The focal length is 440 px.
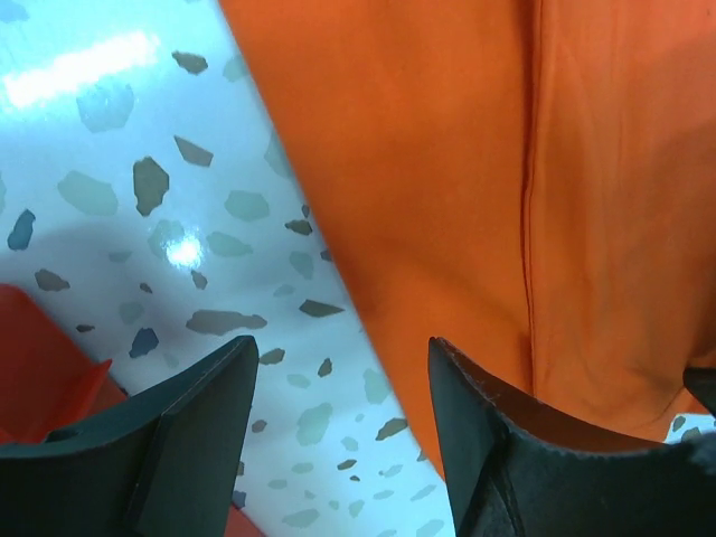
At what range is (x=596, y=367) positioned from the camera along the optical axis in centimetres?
22.8

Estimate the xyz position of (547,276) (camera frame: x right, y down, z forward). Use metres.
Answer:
(0.083, 0.002, 0.197)

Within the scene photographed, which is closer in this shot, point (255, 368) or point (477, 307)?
point (255, 368)

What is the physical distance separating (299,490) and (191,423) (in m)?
0.163

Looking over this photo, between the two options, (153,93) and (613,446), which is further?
(153,93)

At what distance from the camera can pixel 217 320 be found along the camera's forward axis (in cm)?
17.7

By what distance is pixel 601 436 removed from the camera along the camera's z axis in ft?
0.219

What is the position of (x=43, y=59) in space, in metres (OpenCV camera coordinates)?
(-0.096, -0.064, 0.129)

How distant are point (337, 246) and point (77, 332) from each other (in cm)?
10.7

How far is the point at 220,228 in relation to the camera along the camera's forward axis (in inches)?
6.36

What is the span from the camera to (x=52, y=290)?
15.9 centimetres

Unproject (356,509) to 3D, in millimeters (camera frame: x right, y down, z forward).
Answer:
(-5, 134, 244)

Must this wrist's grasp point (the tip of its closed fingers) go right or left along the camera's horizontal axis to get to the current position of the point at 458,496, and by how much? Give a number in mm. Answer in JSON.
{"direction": "right", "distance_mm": 31}

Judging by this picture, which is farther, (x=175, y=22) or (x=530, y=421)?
(x=175, y=22)

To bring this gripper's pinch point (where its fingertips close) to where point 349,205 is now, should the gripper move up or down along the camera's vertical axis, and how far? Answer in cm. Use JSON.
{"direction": "up", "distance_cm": 5.0}

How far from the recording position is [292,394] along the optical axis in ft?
0.658

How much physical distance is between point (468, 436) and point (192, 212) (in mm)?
120

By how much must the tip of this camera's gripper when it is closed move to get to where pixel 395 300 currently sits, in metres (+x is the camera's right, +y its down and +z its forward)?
(0.021, -0.012, 0.040)

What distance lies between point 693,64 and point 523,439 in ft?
0.596

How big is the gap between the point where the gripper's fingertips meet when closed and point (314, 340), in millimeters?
44

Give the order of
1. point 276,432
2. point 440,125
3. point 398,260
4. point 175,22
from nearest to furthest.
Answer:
point 175,22, point 440,125, point 398,260, point 276,432

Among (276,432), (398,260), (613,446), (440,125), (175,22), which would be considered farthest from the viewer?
(276,432)

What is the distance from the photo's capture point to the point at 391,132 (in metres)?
0.158

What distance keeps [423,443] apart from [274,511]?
0.088 m

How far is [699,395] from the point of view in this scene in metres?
0.233

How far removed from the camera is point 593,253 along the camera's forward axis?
0.647 feet

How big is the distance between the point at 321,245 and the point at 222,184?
0.142ft
